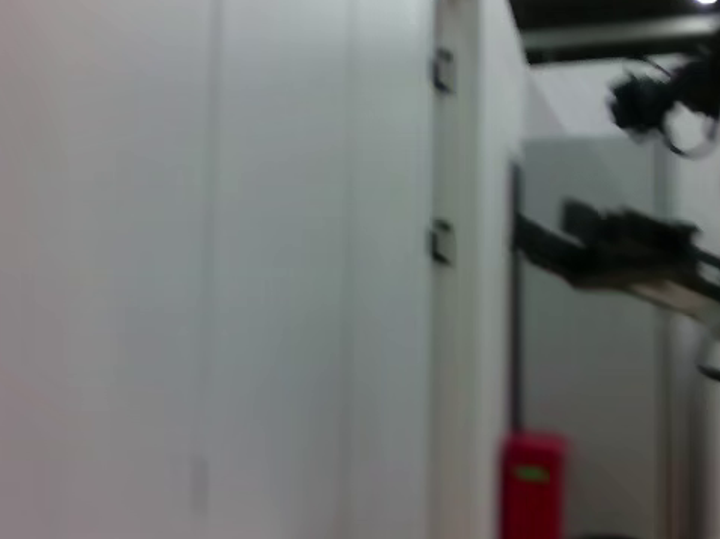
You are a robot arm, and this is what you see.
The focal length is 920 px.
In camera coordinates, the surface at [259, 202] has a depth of 81 centimetres.
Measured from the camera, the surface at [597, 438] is 223 centimetres away.
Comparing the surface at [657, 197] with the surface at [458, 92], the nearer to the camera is the surface at [458, 92].
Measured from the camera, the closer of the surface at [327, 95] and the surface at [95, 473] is the surface at [95, 473].
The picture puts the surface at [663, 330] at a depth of 223 centimetres.
